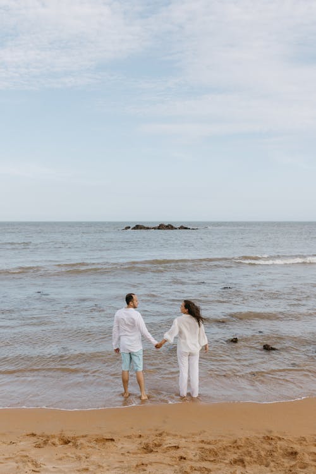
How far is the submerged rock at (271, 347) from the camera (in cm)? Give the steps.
Edge pixels: (263, 344), (276, 350)
Physical size ≈ 32.7 cm
Size in pixels = √((276 − 263)² + (350 − 344)²) = 14 px
Focal length ≈ 380 px
Depth = focal length × physical size / size in pixels = 380 × 32.7 / 14 = 887.6 cm
